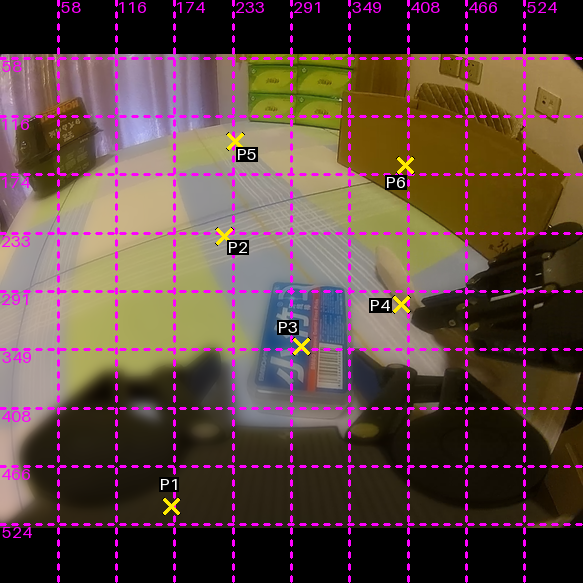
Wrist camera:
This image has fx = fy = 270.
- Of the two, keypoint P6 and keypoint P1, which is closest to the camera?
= keypoint P1
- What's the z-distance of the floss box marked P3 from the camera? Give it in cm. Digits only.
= 14.1
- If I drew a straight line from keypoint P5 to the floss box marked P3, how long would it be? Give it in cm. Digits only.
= 49.9
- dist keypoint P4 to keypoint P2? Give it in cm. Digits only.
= 18.1
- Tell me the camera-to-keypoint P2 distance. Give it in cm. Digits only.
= 27.0
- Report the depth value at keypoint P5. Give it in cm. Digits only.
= 49.7
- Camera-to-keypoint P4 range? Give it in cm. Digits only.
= 21.2
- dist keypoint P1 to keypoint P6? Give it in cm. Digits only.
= 38.4
